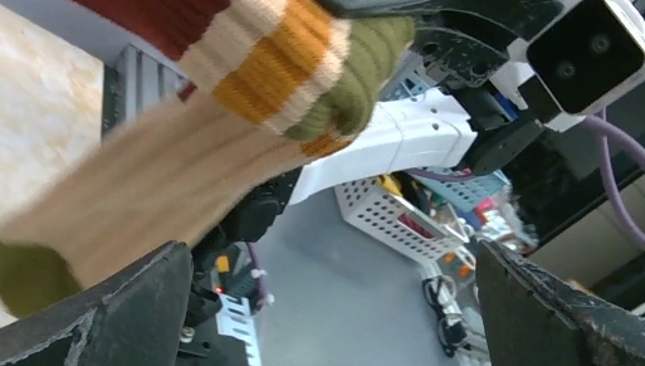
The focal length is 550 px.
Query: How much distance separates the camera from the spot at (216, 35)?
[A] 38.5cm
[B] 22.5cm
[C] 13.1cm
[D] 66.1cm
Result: C
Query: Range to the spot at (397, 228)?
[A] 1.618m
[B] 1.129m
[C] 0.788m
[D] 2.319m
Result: C
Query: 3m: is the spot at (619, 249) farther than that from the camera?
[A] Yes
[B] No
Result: A
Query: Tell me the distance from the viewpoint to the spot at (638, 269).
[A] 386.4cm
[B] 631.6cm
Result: A
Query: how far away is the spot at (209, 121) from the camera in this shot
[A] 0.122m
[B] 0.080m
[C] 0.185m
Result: C
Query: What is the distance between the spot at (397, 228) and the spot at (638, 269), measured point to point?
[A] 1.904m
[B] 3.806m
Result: B
